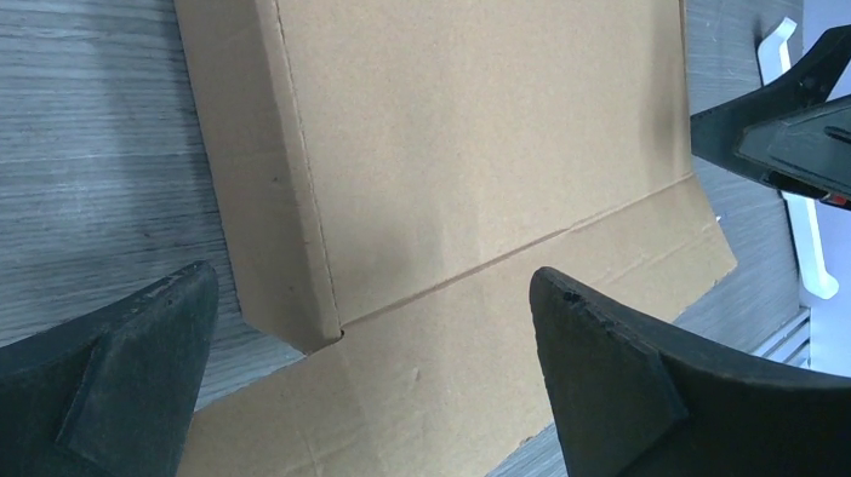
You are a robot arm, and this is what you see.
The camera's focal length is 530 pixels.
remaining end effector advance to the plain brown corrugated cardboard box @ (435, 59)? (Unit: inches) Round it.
3 in from the fingertips.
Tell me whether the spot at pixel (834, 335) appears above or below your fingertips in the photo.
The spot at pixel (834, 335) appears below the fingertips in the photo.
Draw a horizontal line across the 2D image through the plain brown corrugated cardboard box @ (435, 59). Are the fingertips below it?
Yes.
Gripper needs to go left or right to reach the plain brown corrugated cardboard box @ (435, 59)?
Right, I think.
